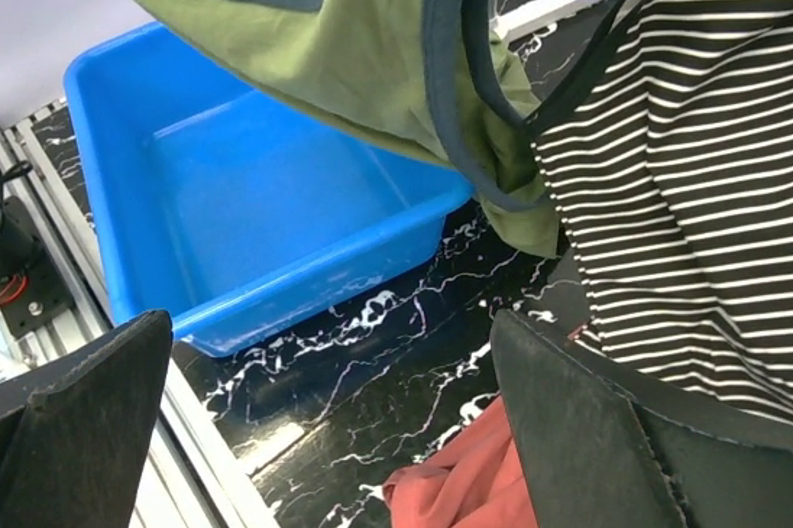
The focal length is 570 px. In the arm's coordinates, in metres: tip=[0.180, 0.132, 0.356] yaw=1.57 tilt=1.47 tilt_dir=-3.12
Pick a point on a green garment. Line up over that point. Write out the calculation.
Green garment: pixel (355, 45)
Spot straight below the gripper: (406, 512)
Gap right in the picture ≈ 0.005 m (measured in the arm's xy plane; from this camera angle, the point appears left of the landing spot)
Gap up in the picture ≈ 0.163 m
Picture right, in the arm's axes = (cos(yaw), sin(yaw)) = (cos(1.57), sin(1.57)) = (0.001, 1.000)
Picture up, in the arm's axes = (-sin(yaw), cos(yaw)) = (-1.000, 0.001)
Move = gap right · picture right + gap up · picture up = 0.005 · (0.001, 1.000) + 0.163 · (-1.000, 0.001) = (-0.163, 0.005) m
Goal = tip + move = (0.180, 0.132) + (-0.163, 0.005) = (0.017, 0.137) m
Length of the move = √((-0.163)² + 0.005²) = 0.163 m
Lined up before moving (within 0.02 m)? 0.163 ≥ 0.02, so no
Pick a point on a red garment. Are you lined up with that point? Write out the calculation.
Red garment: pixel (465, 524)
Spot straight below the gripper: (406, 512)
Gap right in the picture ≈ 0.039 m
Gap up in the picture ≈ -0.008 m
Picture right, in the arm's axes = (cos(yaw), sin(yaw)) = (cos(1.57), sin(1.57)) = (0.001, 1.000)
Picture up, in the arm's axes = (-sin(yaw), cos(yaw)) = (-1.000, 0.001)
Move = gap right · picture right + gap up · picture up = 0.039 · (0.001, 1.000) + (-0.008) · (-1.000, 0.001) = (0.008, 0.039) m
Goal = tip + move = (0.180, 0.132) + (0.008, 0.039) = (0.188, 0.171) m
Length of the move = √(0.008² + 0.039²) = 0.040 m
Lined up (within 0.02 m)? 0.040 ≥ 0.02, so no
